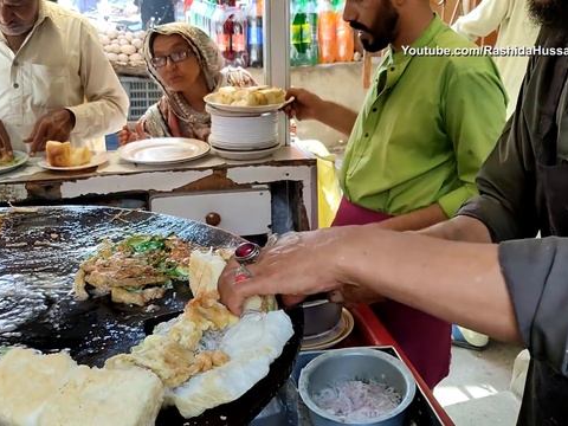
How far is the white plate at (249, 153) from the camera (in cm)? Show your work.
Edge pixels: (212, 150), (279, 149)
True size ≈ 28.8 cm
Size in pixels = √((279 - 212)² + (150 - 149)²) = 67 px
Focal length ≈ 610 px
Distance = focal length · true size / size in pixels = 610 · 28.8 / 67 = 262.2 cm
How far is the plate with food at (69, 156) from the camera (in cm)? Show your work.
Edge pixels: (44, 155), (108, 159)
True size ≈ 26.3 cm
Size in pixels = √((108 - 44)² + (159 - 155)²) = 64 px
Distance = focal length · true size / size in pixels = 610 · 26.3 / 64 = 250.7 cm
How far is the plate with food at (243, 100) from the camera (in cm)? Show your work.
Edge pixels: (204, 100), (292, 100)
True size ≈ 36.8 cm
Size in pixels = 292 - 204 = 88 px
Distance = focal length · true size / size in pixels = 610 · 36.8 / 88 = 255.1 cm
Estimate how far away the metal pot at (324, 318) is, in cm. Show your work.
Edge pixels: (303, 314), (341, 314)
True size ≈ 10.6 cm
Size in pixels = 341 - 303 = 38 px
Distance = focal length · true size / size in pixels = 610 · 10.6 / 38 = 170.2 cm
